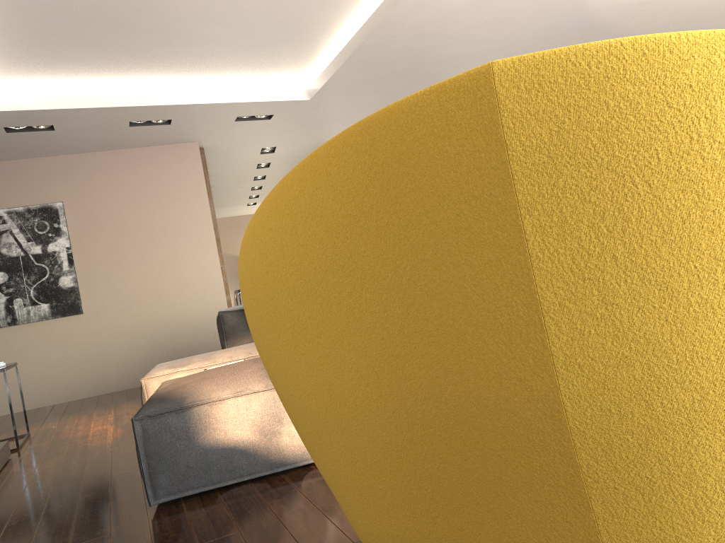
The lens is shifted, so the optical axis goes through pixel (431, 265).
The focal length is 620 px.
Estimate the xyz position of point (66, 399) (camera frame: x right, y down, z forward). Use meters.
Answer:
(-3.70, 1.37, 6.32)

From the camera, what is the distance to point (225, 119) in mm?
6130

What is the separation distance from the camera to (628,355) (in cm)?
76

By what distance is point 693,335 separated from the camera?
28.9 inches

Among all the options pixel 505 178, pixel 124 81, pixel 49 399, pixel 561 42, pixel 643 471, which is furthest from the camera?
pixel 49 399

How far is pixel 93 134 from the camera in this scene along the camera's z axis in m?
5.88

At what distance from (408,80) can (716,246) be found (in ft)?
18.1

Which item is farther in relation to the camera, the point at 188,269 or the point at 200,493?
the point at 188,269

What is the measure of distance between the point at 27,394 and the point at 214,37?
4160mm

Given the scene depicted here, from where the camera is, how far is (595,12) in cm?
496

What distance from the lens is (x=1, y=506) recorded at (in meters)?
2.89

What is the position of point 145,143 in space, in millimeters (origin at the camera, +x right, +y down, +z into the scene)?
(-2991, -1275, 6528)

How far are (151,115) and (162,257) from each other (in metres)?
1.68

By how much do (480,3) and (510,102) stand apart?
4.02 meters

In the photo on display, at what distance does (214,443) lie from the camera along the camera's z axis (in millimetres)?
2477

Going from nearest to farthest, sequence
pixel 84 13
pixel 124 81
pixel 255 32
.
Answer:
pixel 84 13 → pixel 255 32 → pixel 124 81

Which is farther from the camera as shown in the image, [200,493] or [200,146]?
[200,146]

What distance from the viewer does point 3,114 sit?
4933 mm

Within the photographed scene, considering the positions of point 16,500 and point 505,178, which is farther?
point 16,500

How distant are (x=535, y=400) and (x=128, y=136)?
6331 mm

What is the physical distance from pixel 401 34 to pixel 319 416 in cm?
413

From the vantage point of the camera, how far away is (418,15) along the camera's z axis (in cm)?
440

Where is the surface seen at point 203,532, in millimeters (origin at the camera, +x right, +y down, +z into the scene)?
(-777, 914, 2126)
